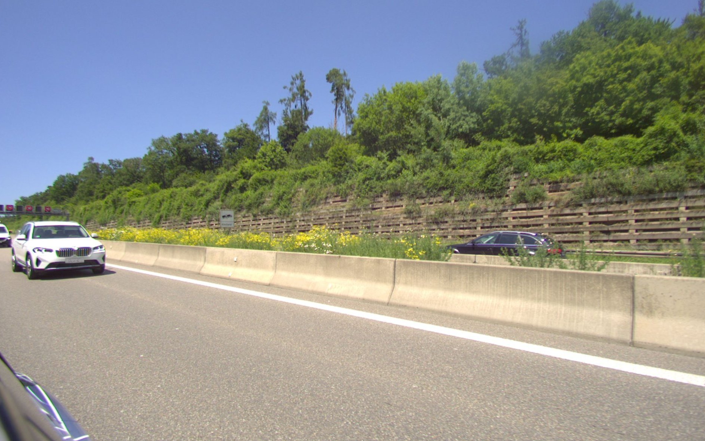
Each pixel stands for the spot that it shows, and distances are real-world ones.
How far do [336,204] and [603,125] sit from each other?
24582mm

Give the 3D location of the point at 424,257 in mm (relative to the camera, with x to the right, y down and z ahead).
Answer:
(1439, 707, 7473)

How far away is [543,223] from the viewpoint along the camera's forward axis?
86.9 ft

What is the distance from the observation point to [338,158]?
4105 cm

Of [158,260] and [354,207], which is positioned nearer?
[158,260]

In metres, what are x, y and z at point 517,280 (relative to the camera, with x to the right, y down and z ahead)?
(2.38, 0.83, 5.43)

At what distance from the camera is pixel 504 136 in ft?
116

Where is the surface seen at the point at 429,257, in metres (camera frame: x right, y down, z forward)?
(1.50, 0.70, 7.40)

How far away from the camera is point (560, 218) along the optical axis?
84.1 feet

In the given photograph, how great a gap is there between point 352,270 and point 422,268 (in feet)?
5.11

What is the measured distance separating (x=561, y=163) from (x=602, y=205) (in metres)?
4.22

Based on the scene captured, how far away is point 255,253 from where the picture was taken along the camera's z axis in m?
9.67

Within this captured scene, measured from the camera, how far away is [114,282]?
9917 mm

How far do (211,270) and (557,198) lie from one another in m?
23.8

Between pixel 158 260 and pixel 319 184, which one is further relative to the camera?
pixel 319 184

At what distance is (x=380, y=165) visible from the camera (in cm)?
3741

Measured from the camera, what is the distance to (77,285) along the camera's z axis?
9.48 metres

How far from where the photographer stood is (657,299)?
14.5ft

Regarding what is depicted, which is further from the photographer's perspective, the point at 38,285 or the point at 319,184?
the point at 319,184

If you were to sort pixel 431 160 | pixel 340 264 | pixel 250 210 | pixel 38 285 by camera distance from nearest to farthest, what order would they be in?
pixel 340 264 < pixel 38 285 < pixel 431 160 < pixel 250 210

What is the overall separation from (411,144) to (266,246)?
31912mm

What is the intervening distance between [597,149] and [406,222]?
15.2m

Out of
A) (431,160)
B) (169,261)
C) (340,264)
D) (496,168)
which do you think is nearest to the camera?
(340,264)
